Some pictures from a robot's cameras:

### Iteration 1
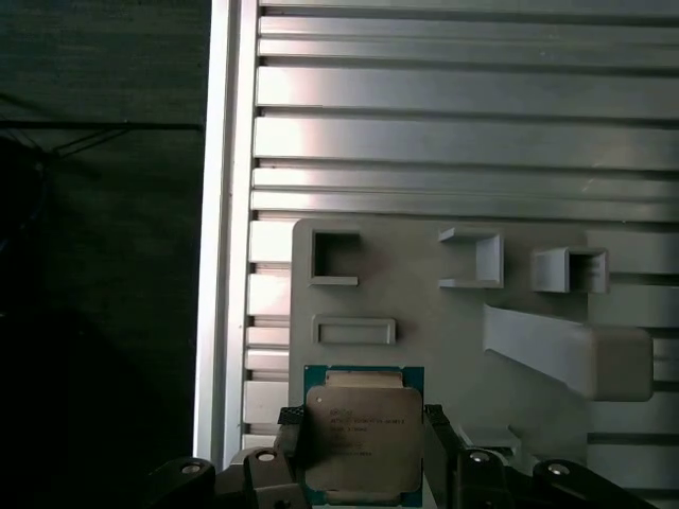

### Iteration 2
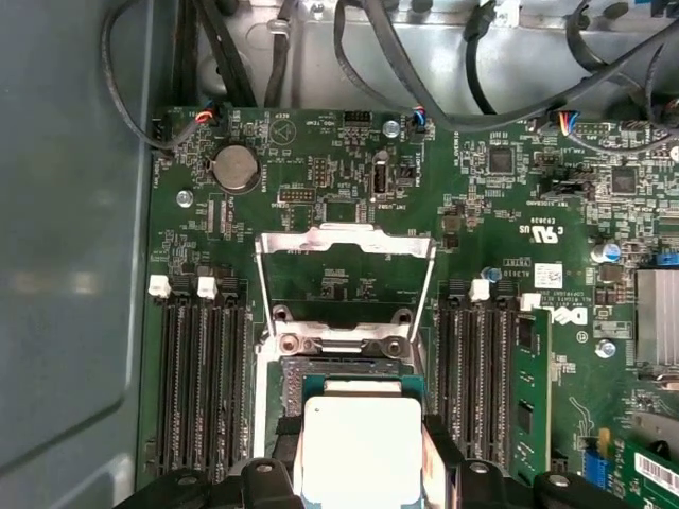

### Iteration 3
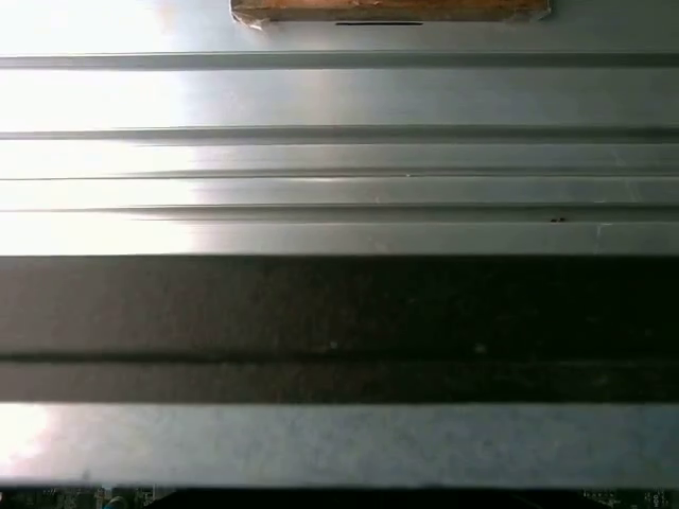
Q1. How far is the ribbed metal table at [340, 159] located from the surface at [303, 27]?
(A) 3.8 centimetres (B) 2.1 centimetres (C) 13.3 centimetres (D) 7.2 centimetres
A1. D

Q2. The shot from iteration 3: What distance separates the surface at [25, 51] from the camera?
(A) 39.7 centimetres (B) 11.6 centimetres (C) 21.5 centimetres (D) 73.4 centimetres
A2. C

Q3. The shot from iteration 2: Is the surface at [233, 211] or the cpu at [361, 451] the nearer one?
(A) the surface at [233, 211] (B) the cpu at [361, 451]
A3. B

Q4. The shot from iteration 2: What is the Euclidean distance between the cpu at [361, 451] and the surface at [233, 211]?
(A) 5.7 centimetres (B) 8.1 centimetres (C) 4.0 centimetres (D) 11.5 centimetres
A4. D

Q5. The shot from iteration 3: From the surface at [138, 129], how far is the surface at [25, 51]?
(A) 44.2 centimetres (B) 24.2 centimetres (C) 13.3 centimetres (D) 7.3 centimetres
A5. D

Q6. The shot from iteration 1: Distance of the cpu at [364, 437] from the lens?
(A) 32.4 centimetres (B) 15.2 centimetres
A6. B

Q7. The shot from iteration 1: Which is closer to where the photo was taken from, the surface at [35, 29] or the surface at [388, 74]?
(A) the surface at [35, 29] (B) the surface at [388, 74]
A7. B

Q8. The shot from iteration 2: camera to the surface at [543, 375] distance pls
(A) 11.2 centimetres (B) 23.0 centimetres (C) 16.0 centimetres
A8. C

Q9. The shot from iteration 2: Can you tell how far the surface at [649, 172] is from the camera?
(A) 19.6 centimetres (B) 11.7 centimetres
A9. A

